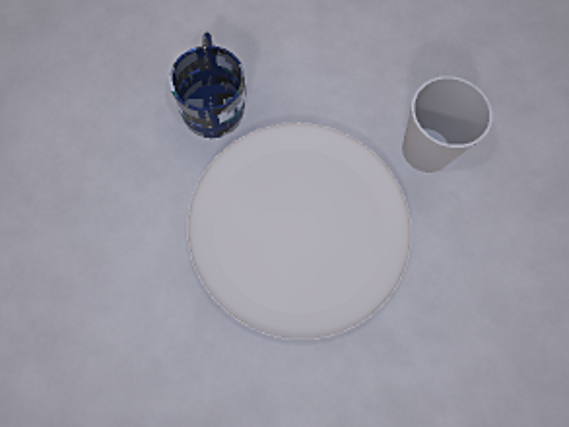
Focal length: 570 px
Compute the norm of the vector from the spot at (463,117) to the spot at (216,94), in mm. about 311 mm
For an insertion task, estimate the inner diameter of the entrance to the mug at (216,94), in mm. about 82 mm
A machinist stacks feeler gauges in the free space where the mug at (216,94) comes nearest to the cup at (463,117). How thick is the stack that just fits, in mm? about 193 mm
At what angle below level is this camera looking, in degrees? about 73 deg
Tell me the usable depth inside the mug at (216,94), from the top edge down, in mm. about 80 mm
